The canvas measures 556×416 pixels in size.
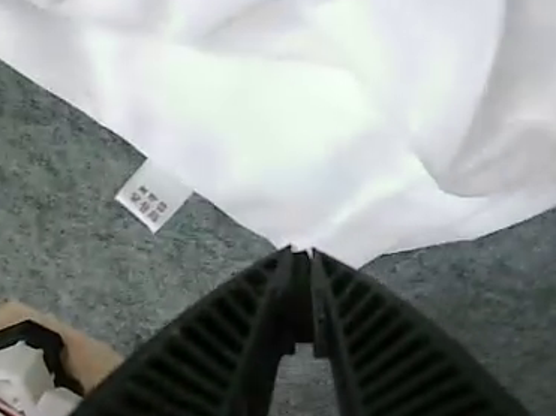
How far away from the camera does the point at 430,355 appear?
101 mm

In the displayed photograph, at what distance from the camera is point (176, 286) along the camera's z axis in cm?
23.7

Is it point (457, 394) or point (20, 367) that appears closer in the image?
point (457, 394)

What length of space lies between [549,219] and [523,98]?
0.144 feet

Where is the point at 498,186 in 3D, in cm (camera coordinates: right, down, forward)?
(5.7, -0.6, 17.2)

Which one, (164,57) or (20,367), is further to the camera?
(20,367)

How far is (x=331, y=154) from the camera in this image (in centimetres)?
18.2

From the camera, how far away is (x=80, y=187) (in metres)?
0.220

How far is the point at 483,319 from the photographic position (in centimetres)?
21.5

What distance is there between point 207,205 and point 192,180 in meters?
0.014

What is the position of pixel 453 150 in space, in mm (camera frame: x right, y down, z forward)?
(43, -14, 165)

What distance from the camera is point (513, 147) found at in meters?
0.165

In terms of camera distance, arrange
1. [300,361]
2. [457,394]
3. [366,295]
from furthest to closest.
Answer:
[300,361], [366,295], [457,394]

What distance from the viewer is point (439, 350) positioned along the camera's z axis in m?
0.102

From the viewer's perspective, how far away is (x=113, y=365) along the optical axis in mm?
274

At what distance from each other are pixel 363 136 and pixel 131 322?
0.124m

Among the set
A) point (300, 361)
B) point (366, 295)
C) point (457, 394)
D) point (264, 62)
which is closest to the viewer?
point (457, 394)

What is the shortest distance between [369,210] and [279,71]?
4.6 centimetres

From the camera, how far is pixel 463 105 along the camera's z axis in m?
0.158

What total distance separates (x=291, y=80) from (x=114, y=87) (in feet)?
0.161

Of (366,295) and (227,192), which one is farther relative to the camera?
(227,192)

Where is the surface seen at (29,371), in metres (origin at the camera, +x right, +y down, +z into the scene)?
(-0.093, 0.062, 0.265)

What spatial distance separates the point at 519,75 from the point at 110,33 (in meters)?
0.103
